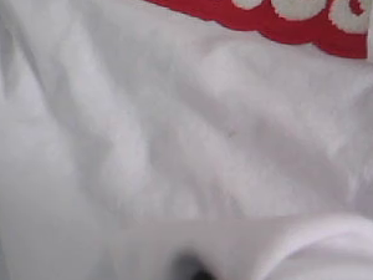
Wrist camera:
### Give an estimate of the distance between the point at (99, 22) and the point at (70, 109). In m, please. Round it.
About 0.05 m, straight-line.

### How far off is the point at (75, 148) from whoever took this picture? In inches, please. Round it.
About 13 in.

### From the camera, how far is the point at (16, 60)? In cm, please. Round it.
The depth is 36 cm.

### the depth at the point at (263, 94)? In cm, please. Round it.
31 cm.

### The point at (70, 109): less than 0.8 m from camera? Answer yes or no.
Yes

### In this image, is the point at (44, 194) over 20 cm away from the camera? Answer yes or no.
Yes

